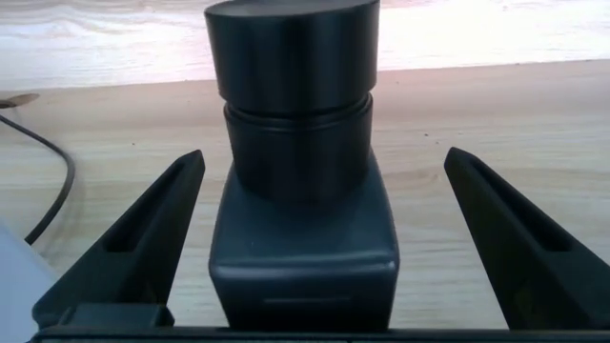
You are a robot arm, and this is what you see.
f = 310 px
### Which one is less deep in the scene, point (123, 264) or point (66, 176)?
Point (123, 264).

### Camera-to-point (162, 28) range (millimetres)?
374 mm.

### Tell me which of point (473, 312) and point (544, 189) sits nearer to the lens.
Point (473, 312).

### Judging by depth only, is point (132, 64) nearer to the viewer than point (114, 184)? Reply YES or NO.
NO.

